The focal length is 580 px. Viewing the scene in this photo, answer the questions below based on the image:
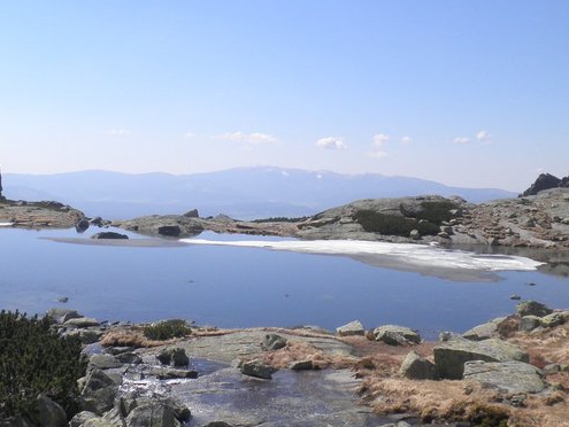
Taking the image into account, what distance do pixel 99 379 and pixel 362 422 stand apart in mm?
7149

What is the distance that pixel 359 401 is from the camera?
1623cm

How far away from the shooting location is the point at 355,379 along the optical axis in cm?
1830

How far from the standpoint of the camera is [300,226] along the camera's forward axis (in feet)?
257

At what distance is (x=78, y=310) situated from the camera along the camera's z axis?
97.6ft

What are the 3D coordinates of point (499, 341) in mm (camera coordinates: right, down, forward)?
(7016, 4238, 19758)

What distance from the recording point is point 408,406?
1514 cm

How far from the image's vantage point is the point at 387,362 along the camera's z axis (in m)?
20.2

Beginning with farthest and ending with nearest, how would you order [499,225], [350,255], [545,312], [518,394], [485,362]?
[499,225]
[350,255]
[545,312]
[485,362]
[518,394]

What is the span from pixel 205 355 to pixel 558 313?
15577 mm

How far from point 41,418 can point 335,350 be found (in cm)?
1181

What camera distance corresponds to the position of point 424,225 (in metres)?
69.7

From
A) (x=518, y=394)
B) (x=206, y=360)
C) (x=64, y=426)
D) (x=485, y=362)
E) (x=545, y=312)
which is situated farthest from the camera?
(x=545, y=312)

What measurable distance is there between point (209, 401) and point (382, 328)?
36.6 feet

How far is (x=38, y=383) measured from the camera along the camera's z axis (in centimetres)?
1318

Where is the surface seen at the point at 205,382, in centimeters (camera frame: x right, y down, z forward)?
(-255, 538, 1829)

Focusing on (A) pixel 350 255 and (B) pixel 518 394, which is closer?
(B) pixel 518 394

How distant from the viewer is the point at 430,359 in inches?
773

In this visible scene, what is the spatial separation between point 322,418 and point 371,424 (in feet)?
4.22

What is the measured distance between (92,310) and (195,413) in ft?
55.3

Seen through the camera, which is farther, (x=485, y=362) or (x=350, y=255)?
(x=350, y=255)

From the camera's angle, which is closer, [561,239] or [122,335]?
[122,335]

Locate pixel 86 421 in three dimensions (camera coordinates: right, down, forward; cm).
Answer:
(-425, 448, 1219)
